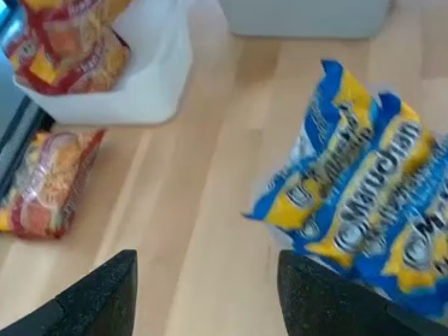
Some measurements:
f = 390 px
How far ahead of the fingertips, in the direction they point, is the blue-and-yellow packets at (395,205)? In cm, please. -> Roughly 11.6 cm.
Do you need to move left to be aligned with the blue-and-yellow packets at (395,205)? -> nope
